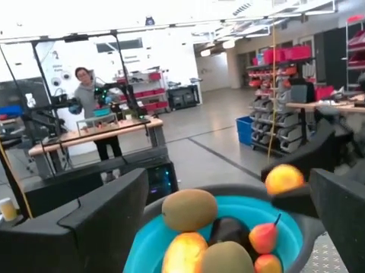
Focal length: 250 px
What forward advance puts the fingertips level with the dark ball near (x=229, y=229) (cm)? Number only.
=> 14.2
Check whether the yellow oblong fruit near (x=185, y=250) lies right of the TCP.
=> no
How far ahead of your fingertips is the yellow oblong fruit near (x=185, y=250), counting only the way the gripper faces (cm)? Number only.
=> 11.1
